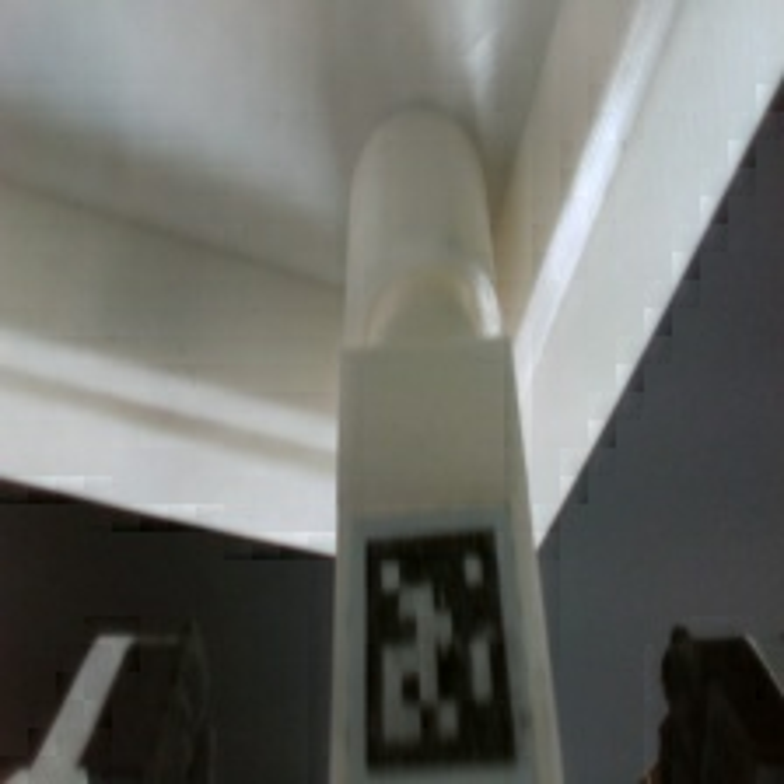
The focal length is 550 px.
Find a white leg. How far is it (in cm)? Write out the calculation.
Position in the image: (428, 386)
Edge pixels: (341, 448), (523, 448)
Apparent span = 523 - 341 = 182 px
Real span ≈ 3.1 cm
Depth = focal length × real span / apparent span = 550 × 3.1 / 182 = 9.4 cm
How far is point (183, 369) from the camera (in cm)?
12.0
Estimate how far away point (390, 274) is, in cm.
10.4
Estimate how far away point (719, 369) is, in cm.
16.2
